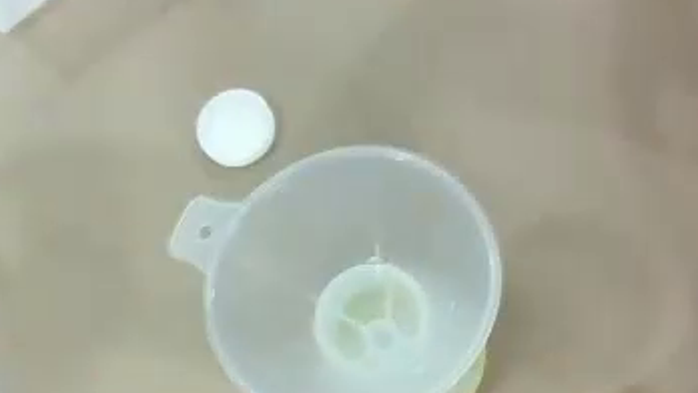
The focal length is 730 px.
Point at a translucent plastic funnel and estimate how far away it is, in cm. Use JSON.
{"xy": [352, 289], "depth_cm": 29.0}
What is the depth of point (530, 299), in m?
0.44
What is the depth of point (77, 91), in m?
0.52
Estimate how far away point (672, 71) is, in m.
0.44
